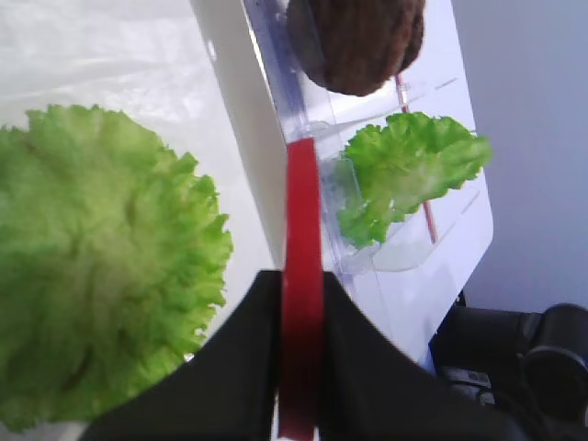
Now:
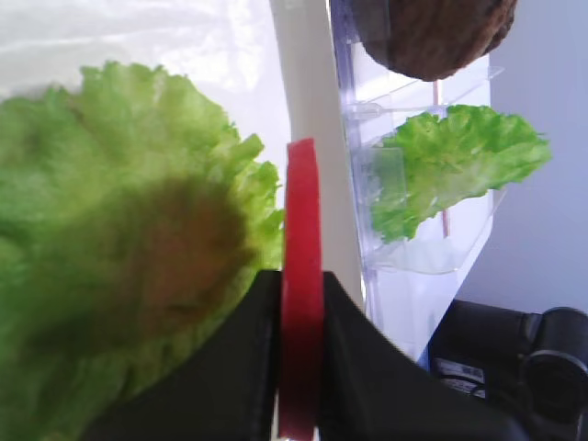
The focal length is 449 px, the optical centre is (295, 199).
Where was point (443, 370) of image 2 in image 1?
[450, 377]
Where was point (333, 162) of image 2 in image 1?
[281, 174]
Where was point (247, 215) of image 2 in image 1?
[191, 220]
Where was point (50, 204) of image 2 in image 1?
[9, 214]
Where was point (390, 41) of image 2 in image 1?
[325, 66]
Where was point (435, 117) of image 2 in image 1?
[378, 127]
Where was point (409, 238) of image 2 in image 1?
[381, 241]
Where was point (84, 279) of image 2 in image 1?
[42, 273]
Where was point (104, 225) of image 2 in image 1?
[57, 230]
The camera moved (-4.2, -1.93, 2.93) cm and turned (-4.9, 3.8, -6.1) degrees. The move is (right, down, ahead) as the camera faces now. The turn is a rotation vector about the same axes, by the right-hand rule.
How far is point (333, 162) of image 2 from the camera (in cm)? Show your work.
Match in image 1: (281, 174)
Lens distortion: small
With the camera's turn undone = (281, 174) rotated by (4.9, -3.8, 6.1) degrees = (256, 132)
Parallax in x = 256 - 333 = -77 px
Pixels from centre = 256 - 295 = -39 px
Depth = (focal length * move right - pixels from centre * move ahead) / parallax = (449 * (-4.2) - (-39) * 2.93) / (-77) = (-1885.8 - (-114.27)) / (-77) = -1771.53 / (-77) = 23.0 cm
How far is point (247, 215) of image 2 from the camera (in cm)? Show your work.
Match in image 1: (191, 220)
Lens distortion: small
With the camera's turn undone = (191, 220) rotated by (4.9, -3.8, 6.1) degrees = (159, 169)
Parallax in x = 159 - 247 = -88 px
Pixels from centre = 159 - 295 = -136 px
Depth = (focal length * move right - pixels from centre * move ahead) / parallax = (449 * (-4.2) - (-136) * 2.93) / (-88) = (-1885.8 - (-398.48)) / (-88) = -1487.32 / (-88) = 16.9 cm
